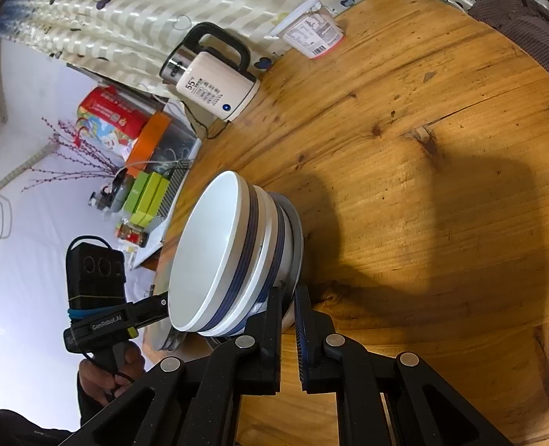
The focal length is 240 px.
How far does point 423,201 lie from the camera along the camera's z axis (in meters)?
0.124

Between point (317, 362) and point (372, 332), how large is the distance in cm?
6.6

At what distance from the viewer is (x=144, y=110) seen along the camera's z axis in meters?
0.809

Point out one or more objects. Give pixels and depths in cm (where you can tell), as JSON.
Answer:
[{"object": "cream electric kettle", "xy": [213, 80], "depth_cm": 47.7}, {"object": "dark garment", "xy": [548, 37]}]

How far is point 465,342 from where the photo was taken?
0.244ft

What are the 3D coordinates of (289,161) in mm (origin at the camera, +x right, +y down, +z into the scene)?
(16, -69, 262)

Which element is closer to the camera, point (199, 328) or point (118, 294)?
point (199, 328)

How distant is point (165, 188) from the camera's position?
767 millimetres

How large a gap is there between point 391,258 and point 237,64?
23.71 inches

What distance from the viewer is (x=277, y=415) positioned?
0.134 metres

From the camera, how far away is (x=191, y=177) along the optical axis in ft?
2.095

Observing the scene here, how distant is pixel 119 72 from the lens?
1.813ft

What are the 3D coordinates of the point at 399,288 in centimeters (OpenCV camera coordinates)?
(6.9, 3.6, 11.6)

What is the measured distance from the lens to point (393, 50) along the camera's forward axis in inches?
7.76

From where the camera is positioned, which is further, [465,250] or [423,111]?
[423,111]

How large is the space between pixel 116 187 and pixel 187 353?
70.5 cm

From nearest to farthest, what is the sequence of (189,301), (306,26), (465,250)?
(465,250), (189,301), (306,26)

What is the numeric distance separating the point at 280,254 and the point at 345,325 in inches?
2.39
